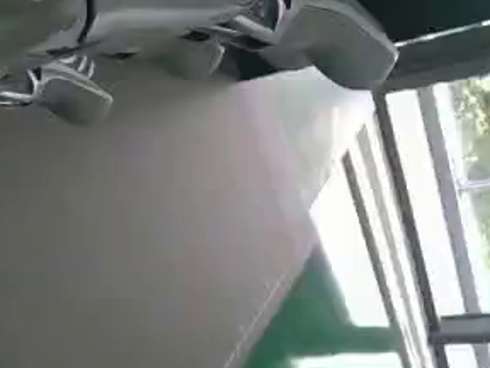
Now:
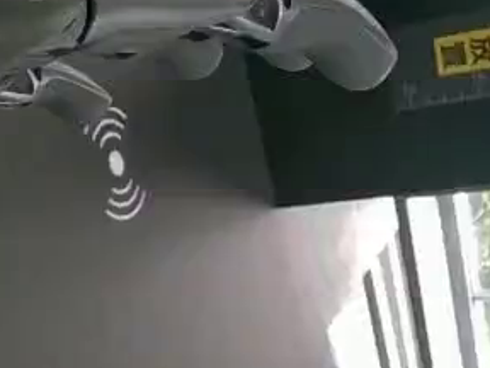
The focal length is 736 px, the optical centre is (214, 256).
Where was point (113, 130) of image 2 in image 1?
hidden
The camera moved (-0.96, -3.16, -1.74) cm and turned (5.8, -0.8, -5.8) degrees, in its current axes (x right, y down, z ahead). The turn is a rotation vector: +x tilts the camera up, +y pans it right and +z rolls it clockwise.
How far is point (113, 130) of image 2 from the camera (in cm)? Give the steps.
Same point in image 1: hidden, so can't triangulate
Estimated depth ≈ 40.0 cm
